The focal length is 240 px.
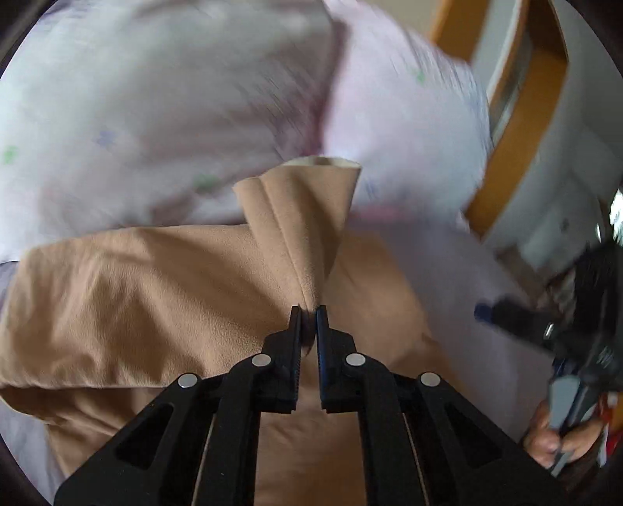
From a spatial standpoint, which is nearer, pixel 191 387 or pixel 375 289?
pixel 191 387

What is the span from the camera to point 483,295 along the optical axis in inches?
14.70

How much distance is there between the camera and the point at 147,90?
0.455ft

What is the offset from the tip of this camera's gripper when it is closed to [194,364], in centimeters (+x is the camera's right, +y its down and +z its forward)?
(-7.7, 4.0, 0.7)

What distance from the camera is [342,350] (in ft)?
0.287

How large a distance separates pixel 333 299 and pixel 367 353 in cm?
7.1

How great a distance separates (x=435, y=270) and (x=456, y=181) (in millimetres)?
190

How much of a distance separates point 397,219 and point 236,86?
1.260 ft

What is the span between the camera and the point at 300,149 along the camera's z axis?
30.1cm

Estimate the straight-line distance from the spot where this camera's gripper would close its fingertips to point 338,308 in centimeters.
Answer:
13.1

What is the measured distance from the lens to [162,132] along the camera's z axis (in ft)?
0.560

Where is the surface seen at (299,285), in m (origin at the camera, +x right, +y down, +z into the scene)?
(-0.005, 0.015, 0.119)

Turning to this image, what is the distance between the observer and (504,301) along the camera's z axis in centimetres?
17.1

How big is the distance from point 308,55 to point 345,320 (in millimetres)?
312

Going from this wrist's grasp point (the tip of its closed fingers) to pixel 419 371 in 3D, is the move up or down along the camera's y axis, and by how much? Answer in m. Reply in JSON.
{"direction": "down", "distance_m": 0.093}

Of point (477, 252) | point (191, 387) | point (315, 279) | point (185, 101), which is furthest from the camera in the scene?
point (477, 252)

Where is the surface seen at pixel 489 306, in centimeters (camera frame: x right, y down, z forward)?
(17.2, 5.0, 18.1)

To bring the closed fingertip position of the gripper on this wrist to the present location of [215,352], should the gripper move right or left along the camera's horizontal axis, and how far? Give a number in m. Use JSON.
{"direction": "left", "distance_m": 0.061}

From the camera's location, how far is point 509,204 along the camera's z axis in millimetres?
1331

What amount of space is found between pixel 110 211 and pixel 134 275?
0.093m

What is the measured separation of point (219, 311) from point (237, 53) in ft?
0.769

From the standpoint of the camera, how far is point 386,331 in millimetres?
249

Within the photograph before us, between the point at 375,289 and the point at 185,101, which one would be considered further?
the point at 375,289

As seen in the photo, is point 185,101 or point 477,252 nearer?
point 185,101

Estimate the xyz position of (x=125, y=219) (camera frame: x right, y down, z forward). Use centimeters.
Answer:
(-18.9, -3.5, 19.2)

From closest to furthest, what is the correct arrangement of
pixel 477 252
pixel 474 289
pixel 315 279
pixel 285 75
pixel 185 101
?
pixel 315 279 → pixel 185 101 → pixel 285 75 → pixel 474 289 → pixel 477 252

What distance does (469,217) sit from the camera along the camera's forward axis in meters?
1.569
